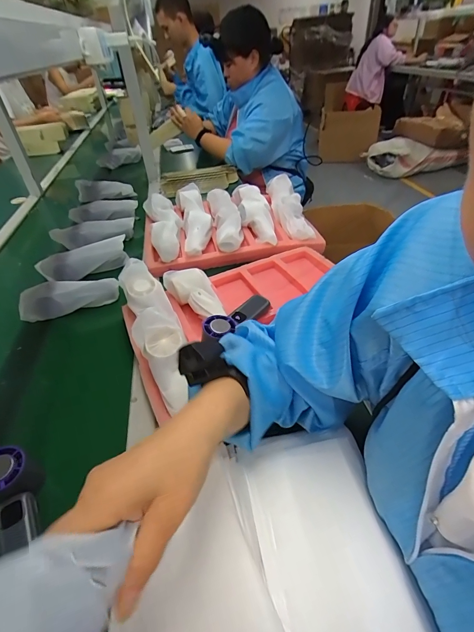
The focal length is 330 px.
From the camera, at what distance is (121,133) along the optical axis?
5.536 feet

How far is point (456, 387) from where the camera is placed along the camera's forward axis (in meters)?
0.191

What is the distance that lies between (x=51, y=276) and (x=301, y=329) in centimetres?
61.1

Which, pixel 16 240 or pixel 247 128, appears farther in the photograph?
pixel 247 128

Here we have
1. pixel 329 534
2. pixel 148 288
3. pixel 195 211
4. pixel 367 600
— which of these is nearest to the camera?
pixel 367 600

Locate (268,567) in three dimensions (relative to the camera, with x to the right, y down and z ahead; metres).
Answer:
(0.029, 0.235, 0.307)

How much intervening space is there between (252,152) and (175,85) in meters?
0.974

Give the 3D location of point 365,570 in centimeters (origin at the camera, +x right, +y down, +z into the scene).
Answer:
(12.2, 24.1, 31.0)

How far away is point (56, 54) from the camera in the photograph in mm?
553

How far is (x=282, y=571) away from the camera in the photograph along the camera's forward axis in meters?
0.306

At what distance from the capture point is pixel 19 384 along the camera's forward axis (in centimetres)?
54.4

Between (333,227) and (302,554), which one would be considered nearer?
(302,554)

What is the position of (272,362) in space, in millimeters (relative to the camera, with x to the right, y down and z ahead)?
(37, 50, 347)

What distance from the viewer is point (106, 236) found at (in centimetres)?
83.6

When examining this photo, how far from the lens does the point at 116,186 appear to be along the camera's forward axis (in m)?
1.061

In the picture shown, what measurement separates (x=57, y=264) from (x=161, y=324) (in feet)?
1.237

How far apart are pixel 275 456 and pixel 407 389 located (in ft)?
0.608

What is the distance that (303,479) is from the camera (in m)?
0.362

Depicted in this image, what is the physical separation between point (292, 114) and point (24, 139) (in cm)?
112.2

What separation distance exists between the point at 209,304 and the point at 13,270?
1.820 feet

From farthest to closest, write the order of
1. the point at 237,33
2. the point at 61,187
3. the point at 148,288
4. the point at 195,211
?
the point at 61,187 → the point at 237,33 → the point at 195,211 → the point at 148,288

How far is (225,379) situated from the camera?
32.4 centimetres

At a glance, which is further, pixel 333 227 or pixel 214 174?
pixel 333 227
